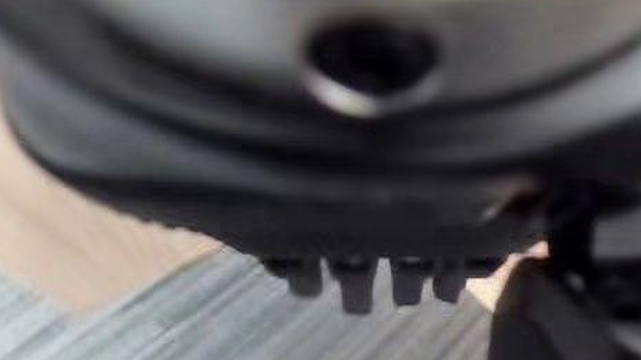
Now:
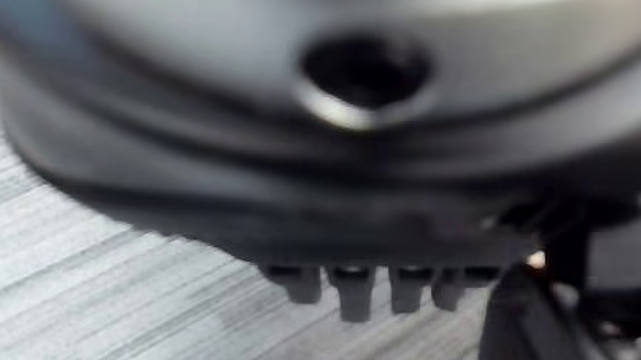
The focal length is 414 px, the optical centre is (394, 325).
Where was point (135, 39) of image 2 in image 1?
moved
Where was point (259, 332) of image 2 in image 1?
out of view
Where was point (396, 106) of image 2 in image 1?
moved
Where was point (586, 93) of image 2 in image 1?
moved
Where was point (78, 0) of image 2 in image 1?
moved
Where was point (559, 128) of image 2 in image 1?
moved
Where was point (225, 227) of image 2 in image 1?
on the gripper
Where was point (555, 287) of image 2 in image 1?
on the gripper
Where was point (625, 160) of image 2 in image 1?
on the gripper
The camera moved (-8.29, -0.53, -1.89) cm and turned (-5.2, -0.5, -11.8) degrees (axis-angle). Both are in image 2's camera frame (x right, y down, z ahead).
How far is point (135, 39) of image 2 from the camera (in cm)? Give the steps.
In image 1: it moved, so can't triangulate
Depth: about 3.6 cm
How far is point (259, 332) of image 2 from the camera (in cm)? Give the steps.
In image 1: out of view, so can't triangulate
Depth: about 54.5 cm
